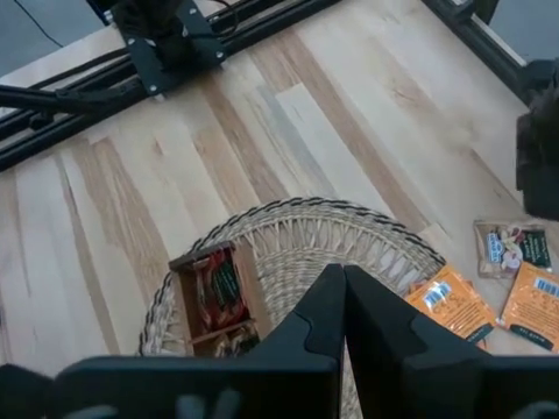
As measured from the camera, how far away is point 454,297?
377mm

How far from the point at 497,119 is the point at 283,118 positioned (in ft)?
0.910

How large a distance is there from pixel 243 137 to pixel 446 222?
0.281m

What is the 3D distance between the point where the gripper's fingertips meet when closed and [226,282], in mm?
274

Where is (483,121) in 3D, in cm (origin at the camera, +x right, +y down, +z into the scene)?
(26.0, -11.2, 46.1)

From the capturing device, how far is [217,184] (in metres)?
0.498

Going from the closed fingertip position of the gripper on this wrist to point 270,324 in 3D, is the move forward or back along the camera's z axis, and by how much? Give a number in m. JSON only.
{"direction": "forward", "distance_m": 0.301}

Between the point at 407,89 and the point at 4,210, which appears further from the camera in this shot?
the point at 4,210

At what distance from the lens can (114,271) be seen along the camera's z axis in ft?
1.567

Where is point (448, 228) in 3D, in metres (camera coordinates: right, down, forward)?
(0.195, 0.022, 0.421)

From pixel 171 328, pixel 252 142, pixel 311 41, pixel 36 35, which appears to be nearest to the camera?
pixel 171 328

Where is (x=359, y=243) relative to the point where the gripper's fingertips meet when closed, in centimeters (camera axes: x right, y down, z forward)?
(7.4, 2.1, 32.2)

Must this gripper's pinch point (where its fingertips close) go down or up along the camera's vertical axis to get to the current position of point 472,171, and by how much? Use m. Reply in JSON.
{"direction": "up", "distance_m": 0.065}

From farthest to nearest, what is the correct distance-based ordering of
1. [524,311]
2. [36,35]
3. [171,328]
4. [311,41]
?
[36,35], [311,41], [171,328], [524,311]

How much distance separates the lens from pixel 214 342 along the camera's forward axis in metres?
0.375

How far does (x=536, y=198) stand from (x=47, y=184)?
0.592 m

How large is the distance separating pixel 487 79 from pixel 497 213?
190 millimetres

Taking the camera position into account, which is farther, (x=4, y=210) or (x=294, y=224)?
(x=4, y=210)

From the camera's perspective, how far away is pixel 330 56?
54.3 cm

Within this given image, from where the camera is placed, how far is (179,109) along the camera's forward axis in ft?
1.817

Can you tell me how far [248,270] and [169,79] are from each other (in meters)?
0.316

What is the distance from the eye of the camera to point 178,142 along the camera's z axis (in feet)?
1.749

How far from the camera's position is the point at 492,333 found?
372 mm

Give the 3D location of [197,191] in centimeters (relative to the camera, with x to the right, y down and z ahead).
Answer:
(-10.5, -2.3, 49.8)

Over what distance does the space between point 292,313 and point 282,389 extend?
0.127 ft

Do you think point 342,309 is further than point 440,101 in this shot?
No

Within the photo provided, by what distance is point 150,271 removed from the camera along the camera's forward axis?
0.469m
